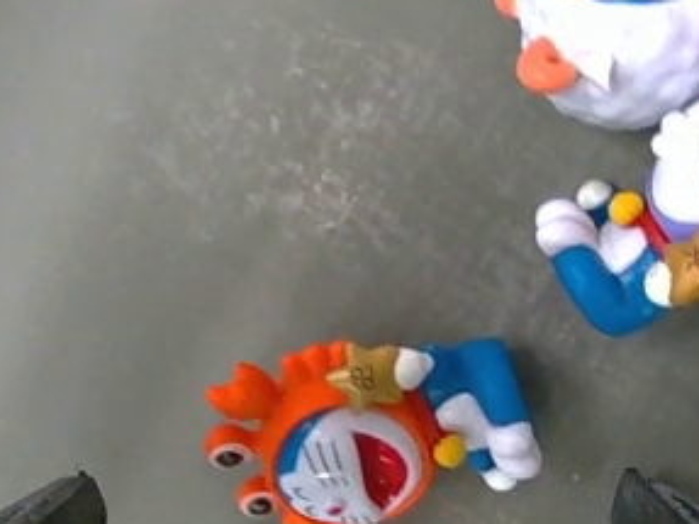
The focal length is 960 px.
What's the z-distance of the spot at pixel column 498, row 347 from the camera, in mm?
145

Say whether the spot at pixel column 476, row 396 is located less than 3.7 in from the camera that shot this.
Nope

